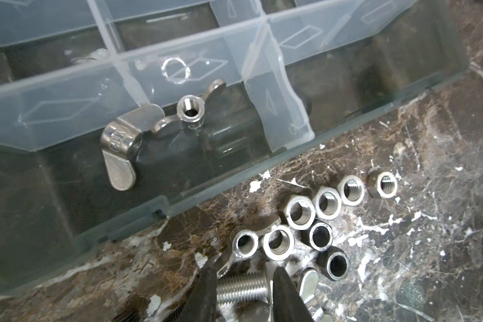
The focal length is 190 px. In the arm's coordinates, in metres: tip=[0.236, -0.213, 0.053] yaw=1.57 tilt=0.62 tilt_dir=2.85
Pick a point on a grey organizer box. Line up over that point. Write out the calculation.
Grey organizer box: at (319, 65)
Going straight down, the gripper lands at: (232, 258)
Offset right in the picture ≈ 0.078 m
Offset up in the picture ≈ 0.145 m
Picture right, in the arm's axes = (cos(yaw), sin(yaw)) = (cos(1.57), sin(1.57)) = (0.001, 1.000)
Picture up, in the arm's axes = (-sin(yaw), cos(yaw)) = (-1.000, 0.001)
Move = offset right * picture right + offset up * picture up = 0.078 * (0.001, 1.000) + 0.145 * (-1.000, 0.001) = (-0.145, 0.078) m
New position = tip + move = (0.236, -0.213) + (-0.145, 0.078) = (0.091, -0.135) m
Distance to move = sqrt((-0.145)^2 + 0.078^2) = 0.165 m
Lined up to begin with (within 0.02 m)? 0.165 >= 0.02, so no
